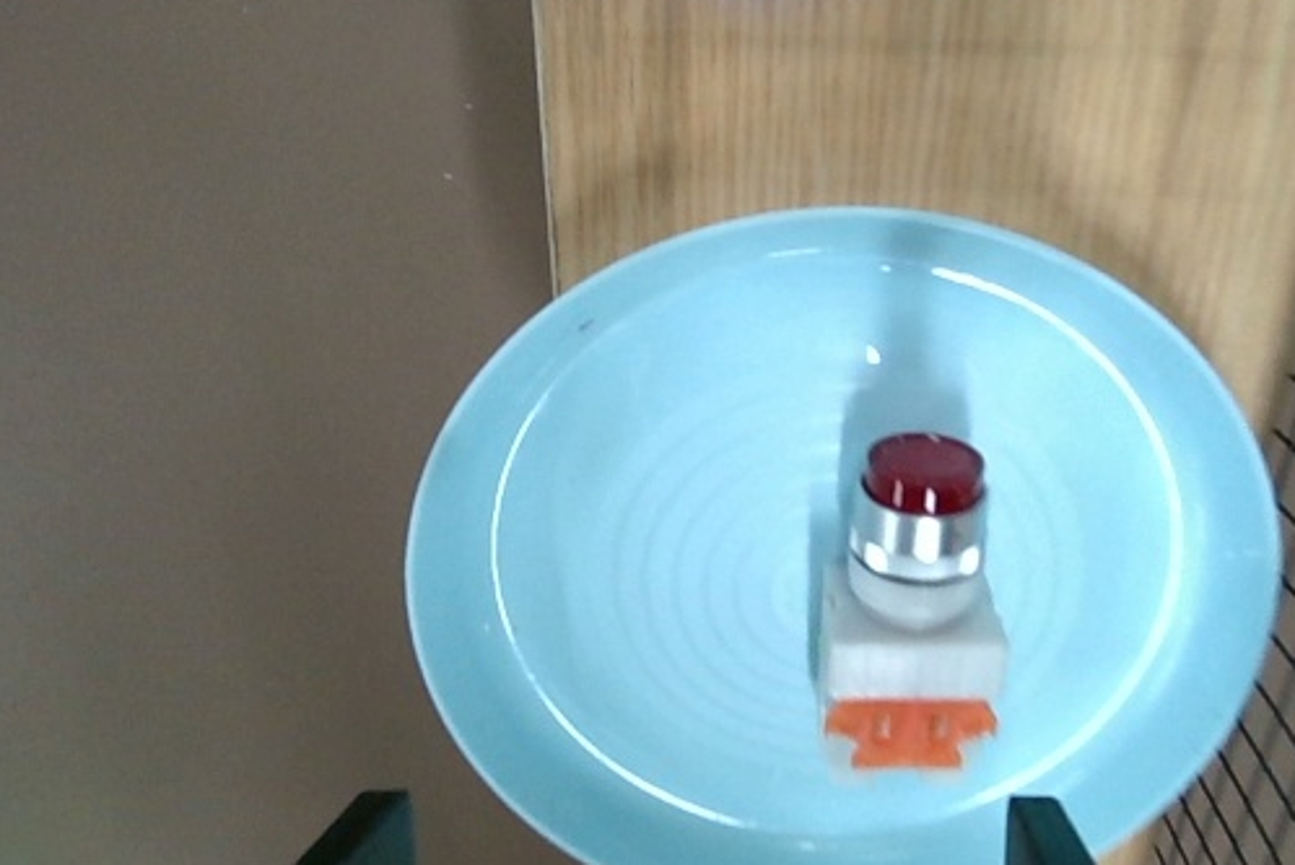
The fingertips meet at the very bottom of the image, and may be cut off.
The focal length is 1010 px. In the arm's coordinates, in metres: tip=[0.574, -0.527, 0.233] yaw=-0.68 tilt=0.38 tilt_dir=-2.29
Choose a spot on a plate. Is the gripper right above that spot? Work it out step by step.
Plate: at (639, 590)
Going straight down, the gripper lands at: (732, 580)
Gap right in the picture: about -0.022 m
Gap up in the picture: about -0.003 m
Picture right, in the arm's axes = (cos(yaw), sin(yaw)) = (cos(-0.68), sin(-0.68)) = (0.778, -0.629)
Picture up, in the arm's axes = (-sin(yaw), cos(yaw)) = (0.629, 0.778)
Move = gap right * picture right + gap up * picture up = -0.022 * (0.778, -0.629) + (-0.003) * (0.629, 0.778) = (-0.019, 0.012) m
Goal = tip + move = (0.574, -0.527) + (-0.019, 0.012) = (0.555, -0.515) m
Length of the move = sqrt((-0.019)^2 + 0.012^2) = 0.022 m
Lined up (within 0.02 m)? 0.022 >= 0.02, so no
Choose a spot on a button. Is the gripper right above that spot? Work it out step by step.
Button: at (917, 590)
Going straight down, the gripper lands at: (732, 580)
Gap right in the picture: about 0.039 m
Gap up in the picture: about 0.016 m
Picture right, in the arm's axes = (cos(yaw), sin(yaw)) = (cos(-0.68), sin(-0.68)) = (0.778, -0.629)
Picture up, in the arm's axes = (-sin(yaw), cos(yaw)) = (0.629, 0.778)
Move = gap right * picture right + gap up * picture up = 0.039 * (0.778, -0.629) + 0.016 * (0.629, 0.778) = (0.040, -0.012) m
Goal = tip + move = (0.574, -0.527) + (0.040, -0.012) = (0.614, -0.539) m
Length of the move = sqrt(0.040^2 + (-0.012)^2) = 0.042 m
Lined up (within 0.02 m)? 0.042 >= 0.02, so no
